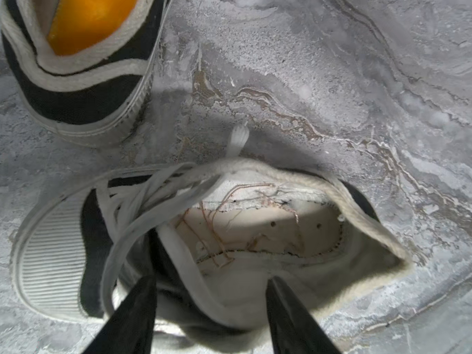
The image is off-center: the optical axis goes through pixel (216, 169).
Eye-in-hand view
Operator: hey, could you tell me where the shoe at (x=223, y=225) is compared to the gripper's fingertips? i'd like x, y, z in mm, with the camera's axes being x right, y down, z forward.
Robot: (9, -3, 88)
